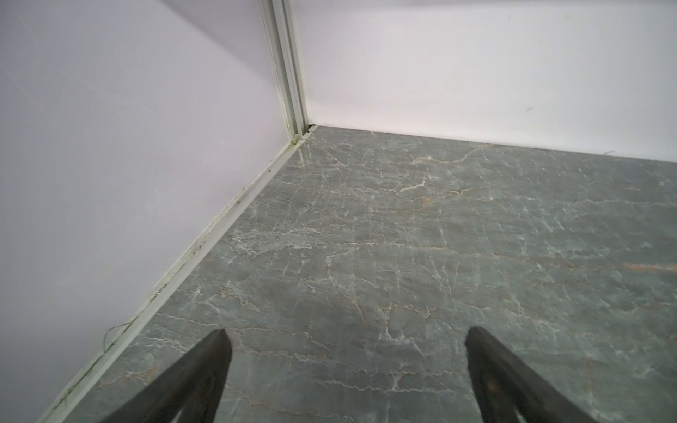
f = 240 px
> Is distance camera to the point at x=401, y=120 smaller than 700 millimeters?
yep
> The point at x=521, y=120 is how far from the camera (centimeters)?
37.3 centimeters
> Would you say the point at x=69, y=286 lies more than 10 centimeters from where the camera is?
yep
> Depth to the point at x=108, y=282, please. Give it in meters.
0.247 meters
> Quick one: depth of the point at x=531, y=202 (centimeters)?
28.2 centimeters
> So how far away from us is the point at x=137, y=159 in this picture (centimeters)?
25.5 centimeters
